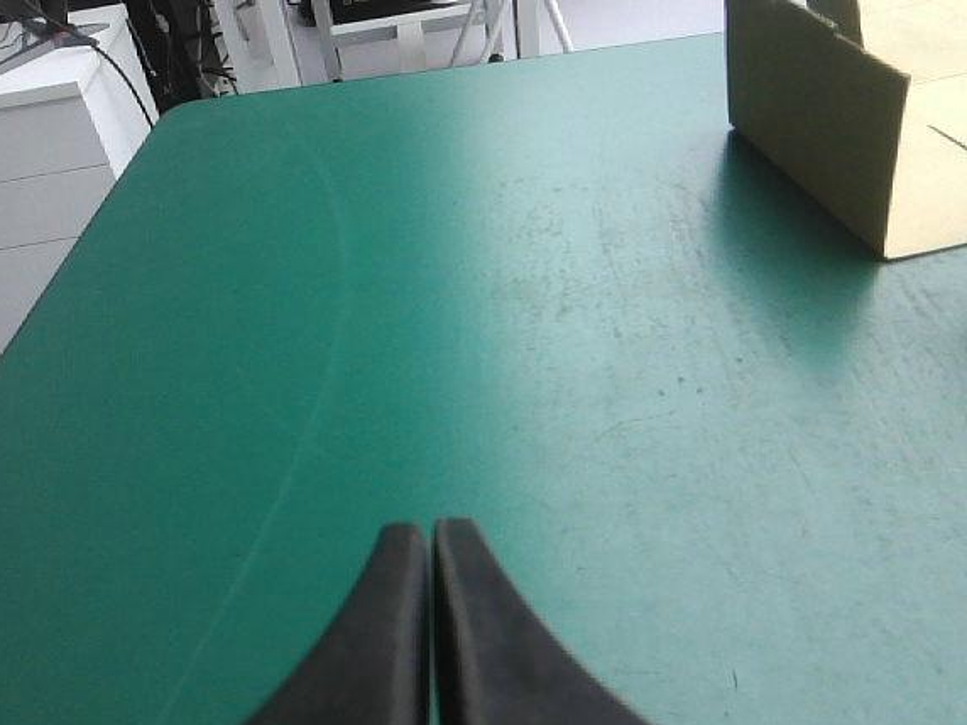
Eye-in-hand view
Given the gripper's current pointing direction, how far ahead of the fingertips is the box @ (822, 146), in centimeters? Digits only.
37.7
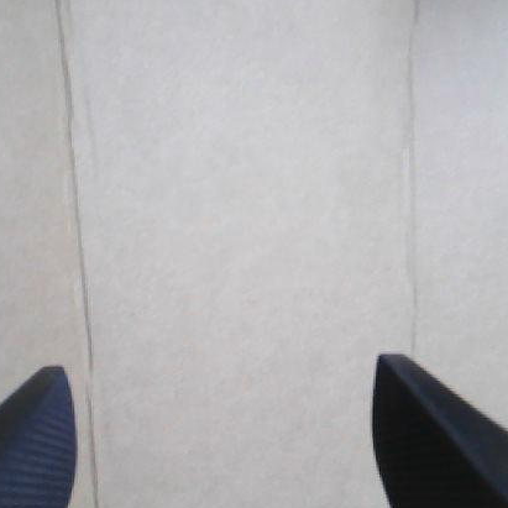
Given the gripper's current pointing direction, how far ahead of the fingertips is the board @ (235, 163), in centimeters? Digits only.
16.6
